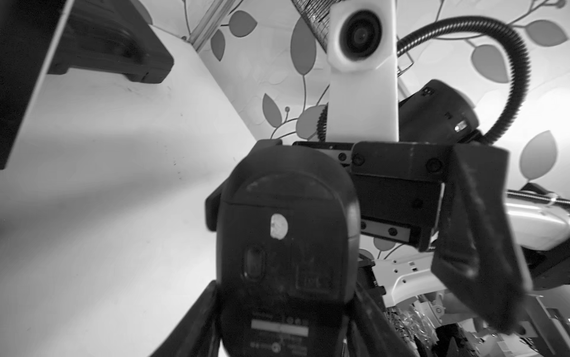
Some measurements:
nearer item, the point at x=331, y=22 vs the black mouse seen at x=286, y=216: the black mouse seen at x=286, y=216
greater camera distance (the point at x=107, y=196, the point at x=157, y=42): the point at x=157, y=42
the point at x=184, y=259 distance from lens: 26.7 cm
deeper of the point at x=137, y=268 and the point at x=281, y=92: the point at x=281, y=92
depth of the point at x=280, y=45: 61.0 cm
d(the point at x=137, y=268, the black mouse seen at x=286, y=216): 23.4 cm
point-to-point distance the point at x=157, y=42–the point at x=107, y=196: 32.6 cm
